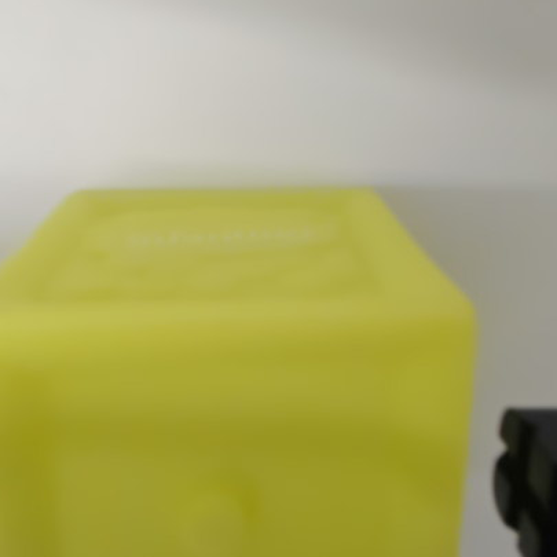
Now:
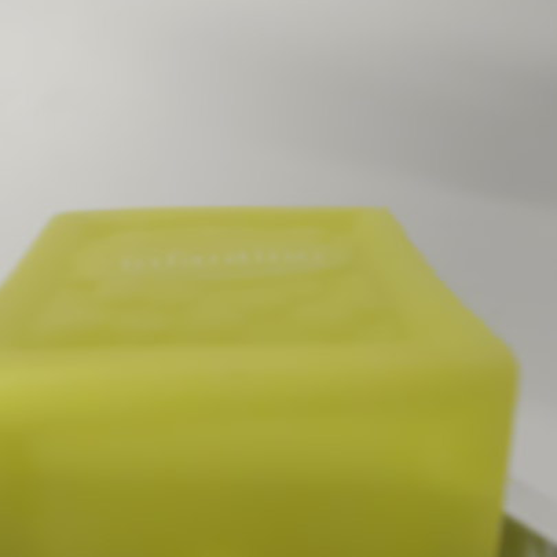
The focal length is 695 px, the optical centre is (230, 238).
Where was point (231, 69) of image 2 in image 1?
[214, 123]
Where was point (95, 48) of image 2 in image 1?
out of view
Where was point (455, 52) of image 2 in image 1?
out of view
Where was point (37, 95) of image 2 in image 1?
out of view
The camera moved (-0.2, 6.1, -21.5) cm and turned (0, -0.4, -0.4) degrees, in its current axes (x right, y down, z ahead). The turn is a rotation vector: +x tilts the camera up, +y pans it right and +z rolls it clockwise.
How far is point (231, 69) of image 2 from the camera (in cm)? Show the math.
In image 1: (214, 123)
Lens distortion: small
Without the rotation = (214, 123) rotated by (0, 0.4, 0.4) degrees = (220, 123)
Parallax in y = 123 - 69 = 54 px
Pixels from centre = 123 - 238 = -115 px
Depth = (focal length * move down - pixels from centre * move ahead) / parallax = (695 * 6.1 - (-115) * (-21.5)) / 54 = (4239.5 - 2472.5) / 54 = 1767 / 54 = 32.7 cm
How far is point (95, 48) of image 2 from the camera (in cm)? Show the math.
In image 1: out of view, so can't triangulate
Depth by eye ~ 33.3 cm
